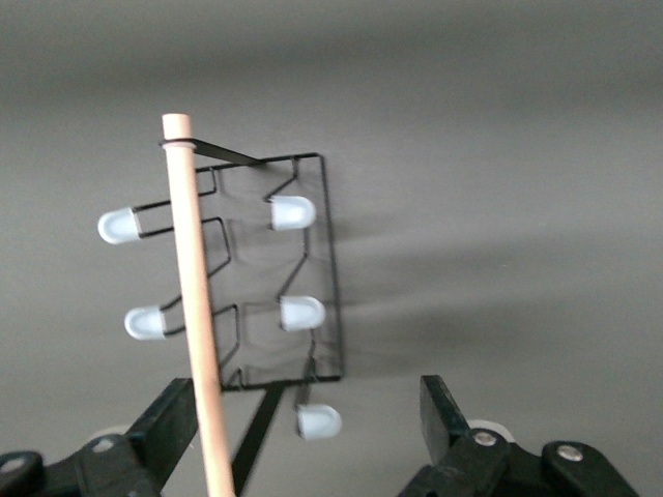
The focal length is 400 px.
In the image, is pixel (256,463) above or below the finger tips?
below
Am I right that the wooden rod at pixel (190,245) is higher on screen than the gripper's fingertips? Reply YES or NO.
YES
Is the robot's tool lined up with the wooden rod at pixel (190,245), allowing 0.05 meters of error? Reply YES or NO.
NO
